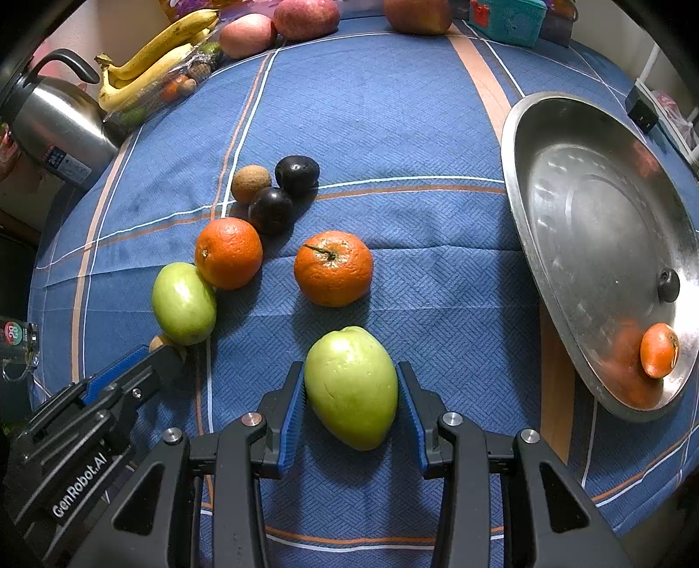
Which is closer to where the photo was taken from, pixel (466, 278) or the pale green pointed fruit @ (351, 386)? pale green pointed fruit @ (351, 386)
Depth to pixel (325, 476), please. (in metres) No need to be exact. 0.12
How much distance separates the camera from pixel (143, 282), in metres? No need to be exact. 0.17
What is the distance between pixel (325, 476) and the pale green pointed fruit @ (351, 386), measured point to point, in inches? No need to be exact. 3
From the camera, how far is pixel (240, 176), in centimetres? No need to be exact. 14
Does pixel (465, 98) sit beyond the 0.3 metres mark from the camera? no
